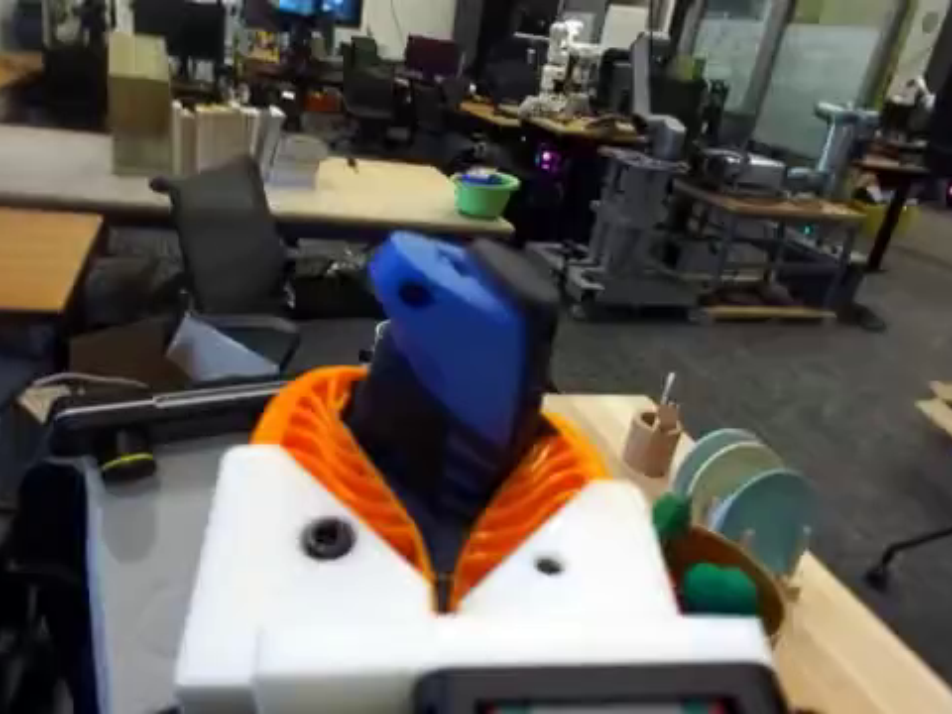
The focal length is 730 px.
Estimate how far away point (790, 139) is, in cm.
606.4
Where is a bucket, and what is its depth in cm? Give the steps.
Location: (486, 189)
Edges: (457, 196), (510, 196)
Size in the image = 510 - 457 = 53 px
True size ~ 17.6 cm
Distance = focal length * true size / size in the image = 730 * 17.6 / 53 = 242.4 cm
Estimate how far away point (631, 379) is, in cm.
336.6
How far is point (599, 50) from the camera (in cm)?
523.6
